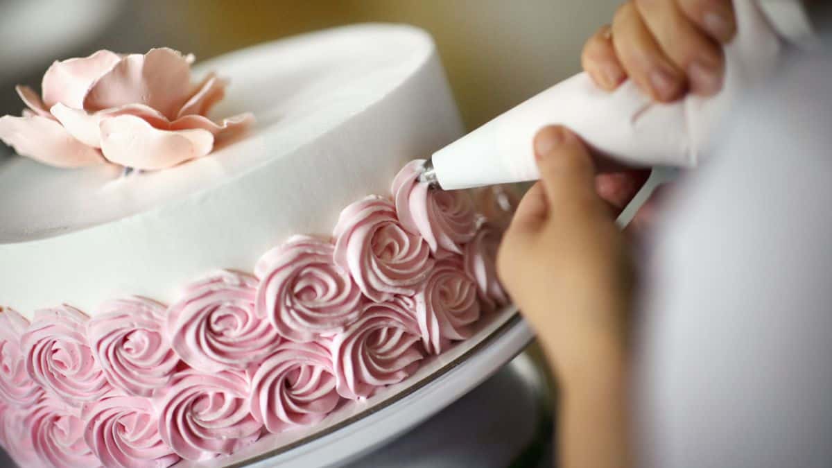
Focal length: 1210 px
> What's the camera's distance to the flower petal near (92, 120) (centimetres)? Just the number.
49.6
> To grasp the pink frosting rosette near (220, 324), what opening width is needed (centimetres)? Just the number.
4.0
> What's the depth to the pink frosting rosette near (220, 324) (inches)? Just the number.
18.4
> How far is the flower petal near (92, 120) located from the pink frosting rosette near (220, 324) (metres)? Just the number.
0.104
